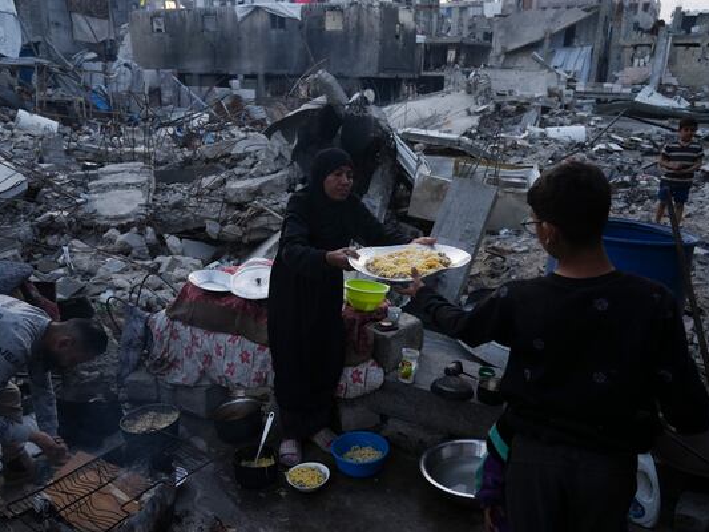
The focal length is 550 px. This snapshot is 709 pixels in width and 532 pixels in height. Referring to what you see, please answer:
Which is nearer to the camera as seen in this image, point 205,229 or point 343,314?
point 343,314

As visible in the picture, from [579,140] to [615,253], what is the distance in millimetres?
13347

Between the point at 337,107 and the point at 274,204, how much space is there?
195 cm

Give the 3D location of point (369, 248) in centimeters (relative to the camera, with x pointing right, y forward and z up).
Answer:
(10, 360, 12)

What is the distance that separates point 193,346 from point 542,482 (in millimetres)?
3207

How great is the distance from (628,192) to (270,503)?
9.98m

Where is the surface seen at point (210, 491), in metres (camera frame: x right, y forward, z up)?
(-0.96, 3.67, -1.51)

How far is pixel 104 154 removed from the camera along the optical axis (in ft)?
46.2

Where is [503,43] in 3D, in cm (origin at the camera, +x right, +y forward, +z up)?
(1011, 3748, 1512)

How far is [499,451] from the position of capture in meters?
2.05

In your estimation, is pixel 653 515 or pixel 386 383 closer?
pixel 653 515

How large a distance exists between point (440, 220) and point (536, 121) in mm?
14342

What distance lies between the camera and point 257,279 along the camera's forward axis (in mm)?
4482

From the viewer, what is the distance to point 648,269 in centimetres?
391

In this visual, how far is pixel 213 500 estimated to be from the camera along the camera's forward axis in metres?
3.59

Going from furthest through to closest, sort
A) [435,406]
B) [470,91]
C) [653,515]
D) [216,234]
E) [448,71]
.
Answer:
1. [448,71]
2. [470,91]
3. [216,234]
4. [435,406]
5. [653,515]

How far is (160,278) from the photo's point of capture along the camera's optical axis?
6.38m

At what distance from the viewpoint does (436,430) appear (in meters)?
3.95

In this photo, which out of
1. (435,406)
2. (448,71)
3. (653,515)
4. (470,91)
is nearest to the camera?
(653,515)

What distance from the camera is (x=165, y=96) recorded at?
30425mm

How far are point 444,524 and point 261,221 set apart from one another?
565cm

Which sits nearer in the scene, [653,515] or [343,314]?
[653,515]

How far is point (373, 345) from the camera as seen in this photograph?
160 inches
